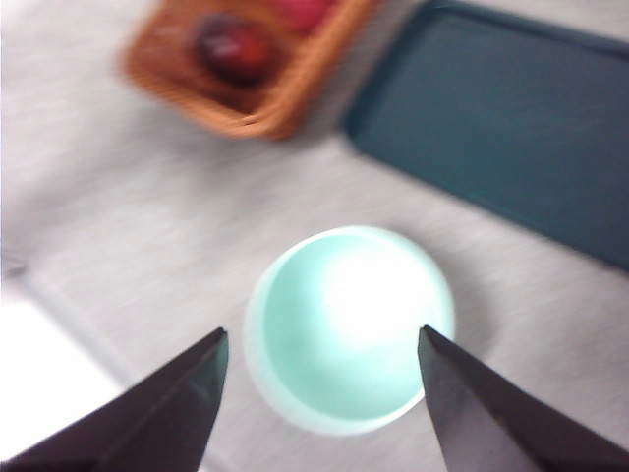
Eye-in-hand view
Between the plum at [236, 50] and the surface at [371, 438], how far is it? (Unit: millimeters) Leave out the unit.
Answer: 320
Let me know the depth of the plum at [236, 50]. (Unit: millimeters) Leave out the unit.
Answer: 379
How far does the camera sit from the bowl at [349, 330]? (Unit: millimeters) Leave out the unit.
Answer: 311
